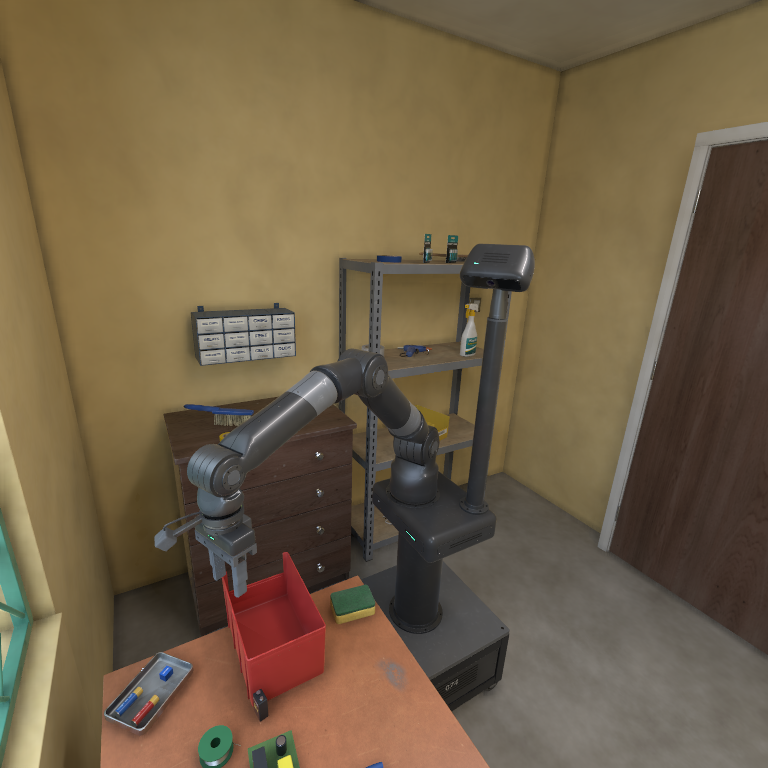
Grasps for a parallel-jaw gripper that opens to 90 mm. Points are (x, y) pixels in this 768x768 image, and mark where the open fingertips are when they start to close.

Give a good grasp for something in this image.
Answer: [[192, 761], [239, 739]]

